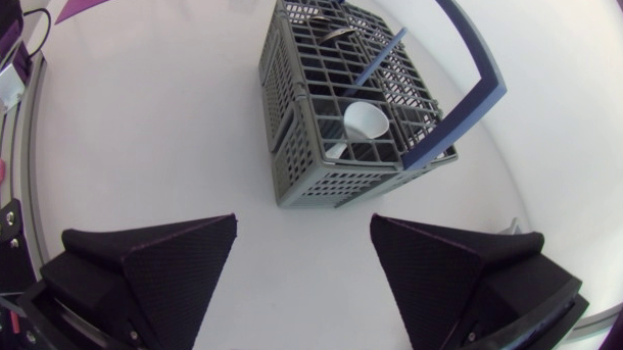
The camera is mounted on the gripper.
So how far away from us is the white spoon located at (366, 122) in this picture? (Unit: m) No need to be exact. The depth is 0.17 m.
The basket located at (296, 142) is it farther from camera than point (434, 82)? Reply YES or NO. NO.
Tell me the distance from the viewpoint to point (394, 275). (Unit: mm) Close to 82 mm.
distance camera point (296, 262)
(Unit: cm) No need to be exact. Looks like 22 cm.
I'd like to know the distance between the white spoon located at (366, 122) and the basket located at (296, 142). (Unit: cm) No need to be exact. They're about 5 cm apart.
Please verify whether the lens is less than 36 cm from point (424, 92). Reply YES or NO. YES.
